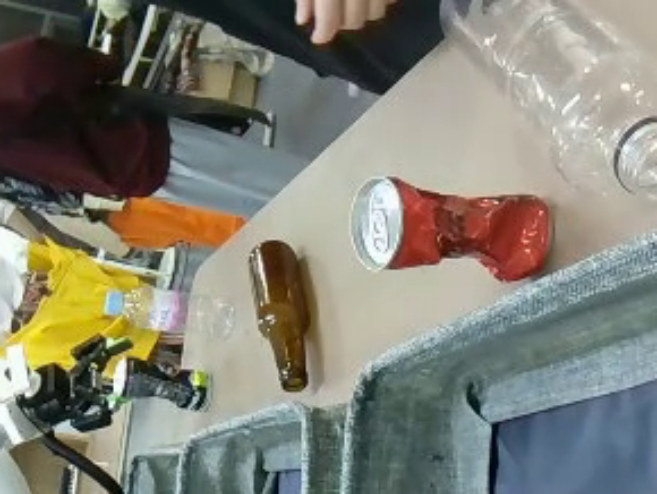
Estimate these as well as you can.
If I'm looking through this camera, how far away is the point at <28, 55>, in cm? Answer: 204.5cm.
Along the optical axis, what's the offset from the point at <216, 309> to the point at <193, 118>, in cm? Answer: 116.6cm.
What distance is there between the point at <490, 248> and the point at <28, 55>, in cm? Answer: 186.6cm.
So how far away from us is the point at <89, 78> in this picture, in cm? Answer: 211.4cm.
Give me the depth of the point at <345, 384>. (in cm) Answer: 72.8cm.
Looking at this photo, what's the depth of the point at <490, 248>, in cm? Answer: 48.1cm.
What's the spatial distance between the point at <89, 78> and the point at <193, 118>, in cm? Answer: 34.2cm.
